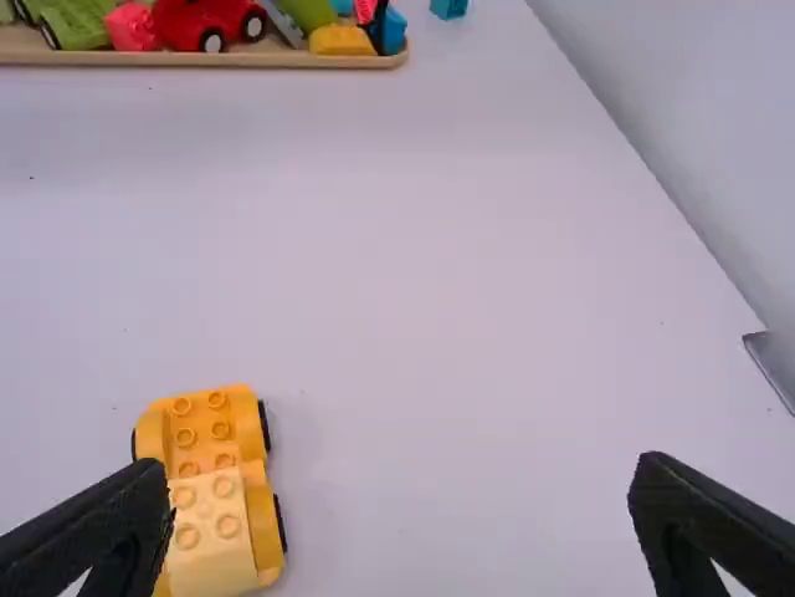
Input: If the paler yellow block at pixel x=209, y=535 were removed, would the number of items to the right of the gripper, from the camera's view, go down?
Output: no
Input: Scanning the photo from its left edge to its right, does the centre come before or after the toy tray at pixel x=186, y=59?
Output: after
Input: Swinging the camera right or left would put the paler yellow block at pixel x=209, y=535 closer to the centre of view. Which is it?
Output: left
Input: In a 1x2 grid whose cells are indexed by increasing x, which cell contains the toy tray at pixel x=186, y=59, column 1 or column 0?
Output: column 0
